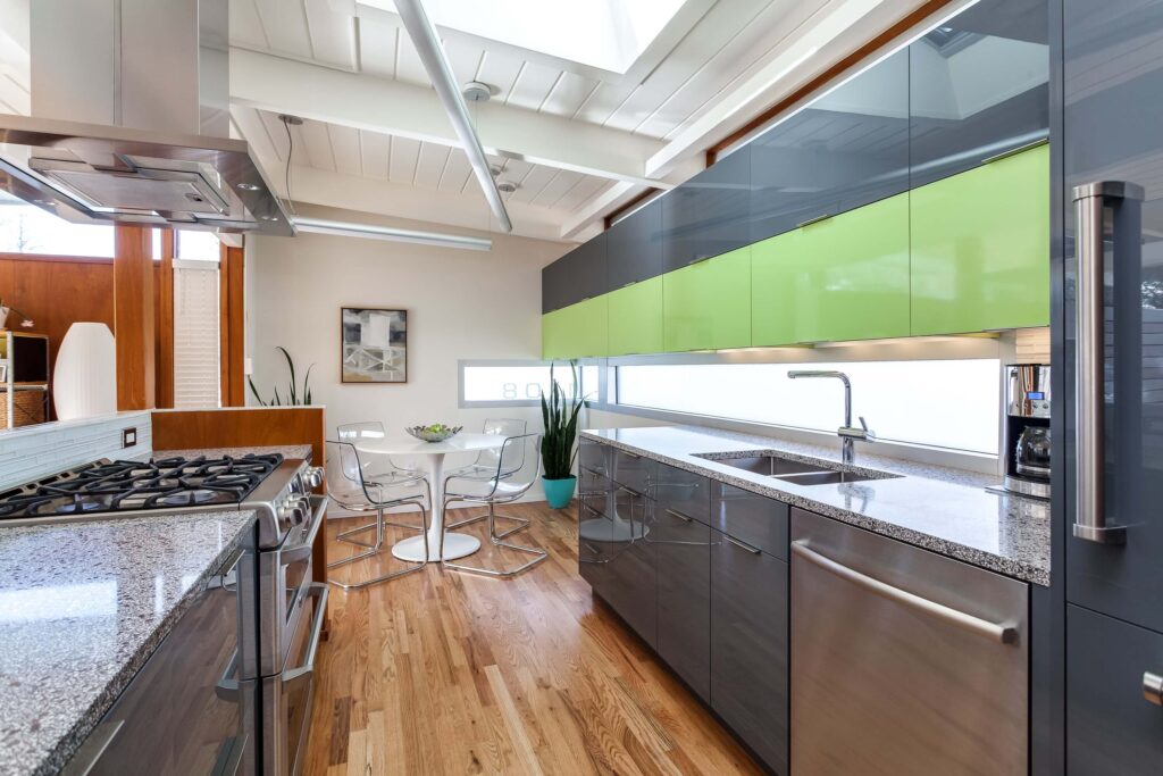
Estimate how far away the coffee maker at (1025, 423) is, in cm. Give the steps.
Opposite edges: (1027, 363), (1027, 496)
True size ≈ 33.6 cm
Apparent size = 496 - 363 = 133 px
Focal length ≈ 560 px
Depth = focal length · true size / apparent size = 560 · 33.6 / 133 = 141.5 cm
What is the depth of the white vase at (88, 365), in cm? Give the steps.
Opposite edges: (83, 321), (84, 419)
True size ≈ 35.4 cm
Apparent size = √((84 - 83)² + (419 - 321)²) = 98 px
Depth = focal length · true size / apparent size = 560 · 35.4 / 98 = 202.3 cm
